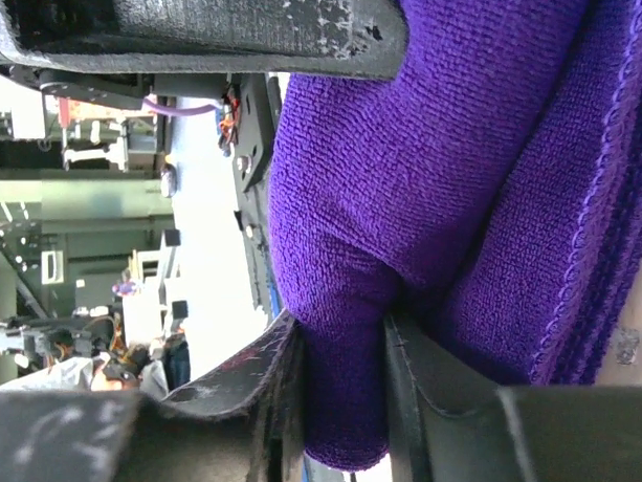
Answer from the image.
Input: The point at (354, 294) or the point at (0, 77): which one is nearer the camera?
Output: The closer one is the point at (354, 294).
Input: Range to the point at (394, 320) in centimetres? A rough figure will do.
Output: It's roughly 12 cm from the lens.
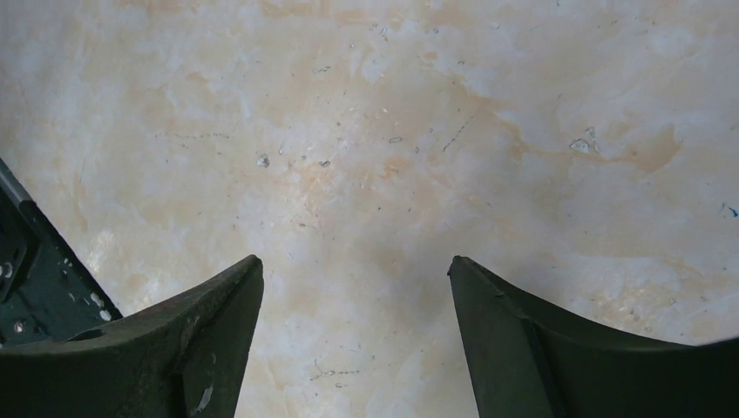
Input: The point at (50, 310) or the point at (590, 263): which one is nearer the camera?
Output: The closer one is the point at (590, 263).
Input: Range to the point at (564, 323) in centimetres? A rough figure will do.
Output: It's roughly 8 cm from the lens.
